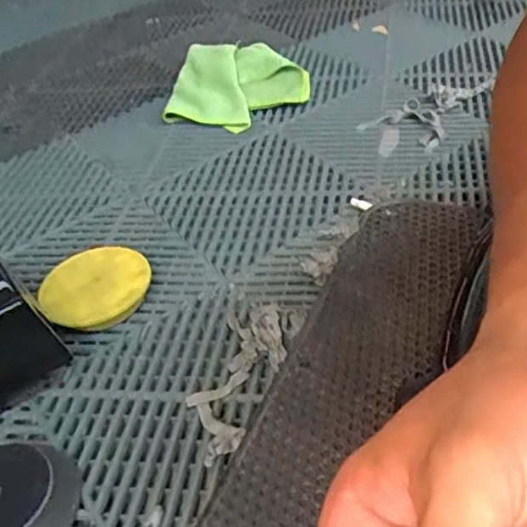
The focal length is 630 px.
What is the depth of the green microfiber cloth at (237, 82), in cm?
89.5
